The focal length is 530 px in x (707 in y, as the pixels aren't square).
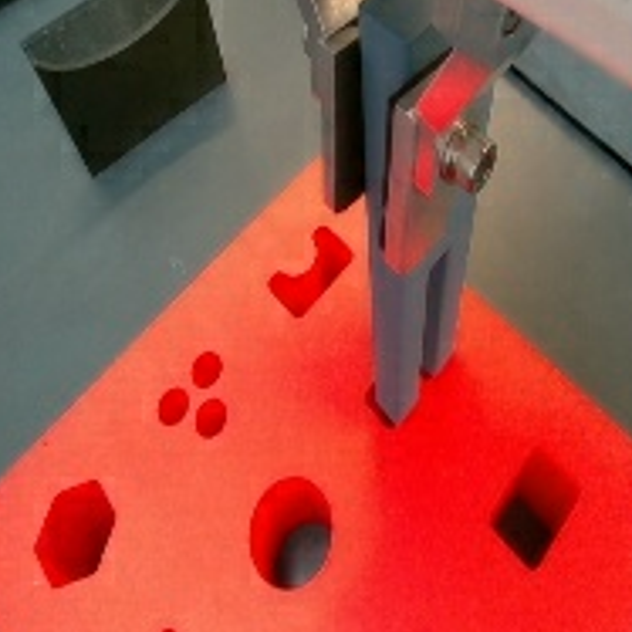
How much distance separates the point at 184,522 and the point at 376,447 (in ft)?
0.284

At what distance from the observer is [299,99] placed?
0.409 m

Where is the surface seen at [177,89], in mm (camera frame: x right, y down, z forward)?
(-105, -130, 410)

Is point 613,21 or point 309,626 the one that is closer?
point 613,21

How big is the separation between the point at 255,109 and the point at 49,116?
173 mm

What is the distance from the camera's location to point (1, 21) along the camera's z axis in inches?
20.10

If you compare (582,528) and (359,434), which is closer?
(582,528)

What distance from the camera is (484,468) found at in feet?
0.722

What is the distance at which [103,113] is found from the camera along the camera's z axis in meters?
0.384

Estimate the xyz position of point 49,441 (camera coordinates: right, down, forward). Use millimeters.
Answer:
(-126, 45, 257)

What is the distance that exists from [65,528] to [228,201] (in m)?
0.191

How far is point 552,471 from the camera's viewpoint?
0.222m

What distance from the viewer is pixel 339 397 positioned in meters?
0.244

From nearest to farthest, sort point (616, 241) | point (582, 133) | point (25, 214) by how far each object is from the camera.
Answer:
point (616, 241)
point (582, 133)
point (25, 214)

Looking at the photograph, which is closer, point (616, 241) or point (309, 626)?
point (309, 626)

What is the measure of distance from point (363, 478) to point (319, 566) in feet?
0.188

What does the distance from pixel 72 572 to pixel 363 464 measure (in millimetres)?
143

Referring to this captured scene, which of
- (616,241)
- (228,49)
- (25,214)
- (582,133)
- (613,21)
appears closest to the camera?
(613,21)

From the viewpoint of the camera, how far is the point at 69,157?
418 mm

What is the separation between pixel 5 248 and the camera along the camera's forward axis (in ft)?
1.268

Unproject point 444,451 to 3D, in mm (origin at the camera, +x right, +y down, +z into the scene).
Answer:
(56, 44, 226)

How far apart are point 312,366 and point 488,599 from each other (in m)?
0.108

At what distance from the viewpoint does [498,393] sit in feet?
0.765
